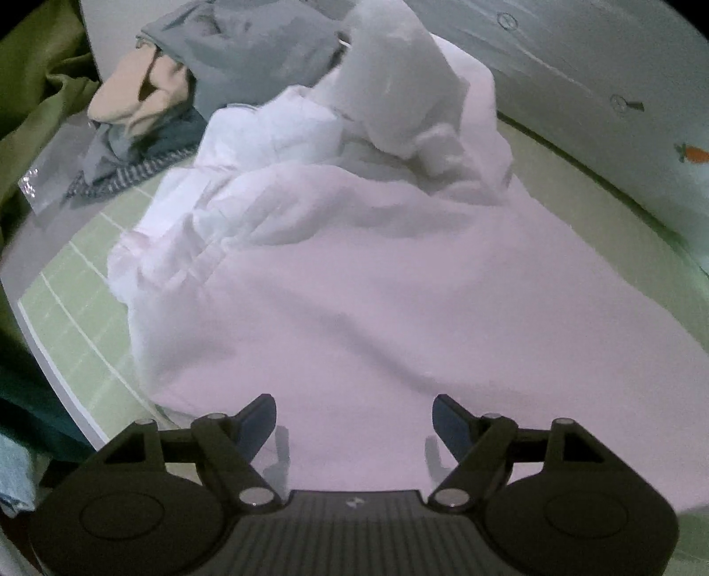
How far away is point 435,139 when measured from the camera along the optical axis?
0.876ft

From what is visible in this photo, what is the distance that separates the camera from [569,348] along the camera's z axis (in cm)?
23.7

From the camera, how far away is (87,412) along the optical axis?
0.175 meters

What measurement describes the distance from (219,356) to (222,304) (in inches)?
1.46

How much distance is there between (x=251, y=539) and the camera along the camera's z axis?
0.046 m

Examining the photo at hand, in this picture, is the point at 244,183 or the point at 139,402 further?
the point at 244,183

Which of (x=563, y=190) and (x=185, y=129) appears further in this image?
(x=563, y=190)

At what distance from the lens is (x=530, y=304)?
0.253 metres

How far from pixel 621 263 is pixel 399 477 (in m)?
0.363

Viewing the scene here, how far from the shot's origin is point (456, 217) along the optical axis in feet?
0.872

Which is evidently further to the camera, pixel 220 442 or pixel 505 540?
pixel 220 442

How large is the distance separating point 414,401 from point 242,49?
13.55 inches

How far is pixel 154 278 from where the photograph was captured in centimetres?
19.5

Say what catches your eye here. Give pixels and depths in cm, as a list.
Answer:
- green cutting mat [75,310]: 21.0 cm
- pale pink garment [355,288]: 23.6 cm

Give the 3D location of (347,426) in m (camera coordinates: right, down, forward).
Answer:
(-0.004, 0.064, 0.189)

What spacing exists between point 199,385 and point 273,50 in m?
0.306

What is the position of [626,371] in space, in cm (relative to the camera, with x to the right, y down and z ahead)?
(25.7, 5.1, 23.3)

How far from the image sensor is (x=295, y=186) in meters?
0.262
